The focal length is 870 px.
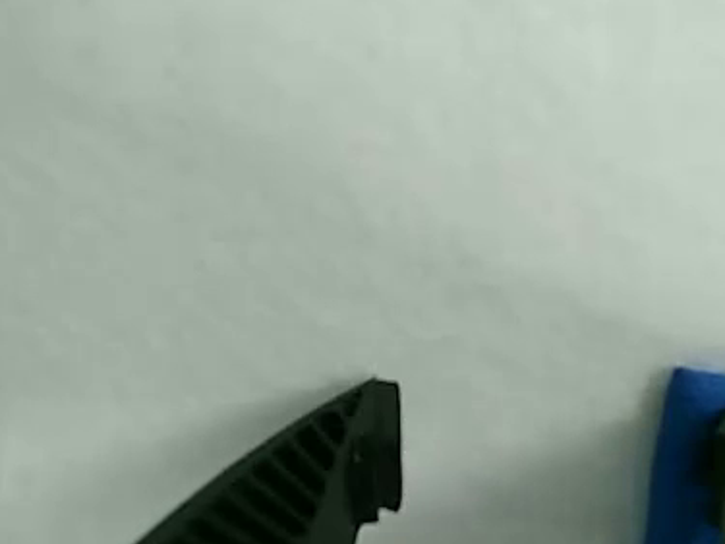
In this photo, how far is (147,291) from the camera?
0.447 ft

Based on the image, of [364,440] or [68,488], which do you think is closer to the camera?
[364,440]

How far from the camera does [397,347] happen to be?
0.443 feet

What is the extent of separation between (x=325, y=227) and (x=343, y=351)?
0.064 ft

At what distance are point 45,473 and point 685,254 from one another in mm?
106

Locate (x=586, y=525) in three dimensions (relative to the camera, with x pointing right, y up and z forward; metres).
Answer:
(0.036, -0.041, 0.139)

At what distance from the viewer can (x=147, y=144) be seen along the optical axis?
13.2 centimetres

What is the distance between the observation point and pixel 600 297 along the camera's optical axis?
0.131 m

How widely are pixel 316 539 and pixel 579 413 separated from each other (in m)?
0.053

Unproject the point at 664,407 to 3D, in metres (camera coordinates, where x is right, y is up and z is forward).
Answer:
(0.047, -0.021, 0.133)

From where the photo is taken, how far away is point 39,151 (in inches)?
5.24

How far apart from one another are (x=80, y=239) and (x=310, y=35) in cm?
4.6

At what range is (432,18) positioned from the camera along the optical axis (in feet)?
0.407

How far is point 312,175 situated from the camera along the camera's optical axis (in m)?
0.131

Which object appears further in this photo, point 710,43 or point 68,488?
point 68,488

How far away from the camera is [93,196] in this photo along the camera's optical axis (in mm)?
134

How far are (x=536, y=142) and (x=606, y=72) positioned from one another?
14mm

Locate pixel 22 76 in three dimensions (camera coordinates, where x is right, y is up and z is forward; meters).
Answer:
(-0.048, 0.028, 0.130)

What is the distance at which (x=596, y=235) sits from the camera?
12.9 cm

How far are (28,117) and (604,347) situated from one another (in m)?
0.092
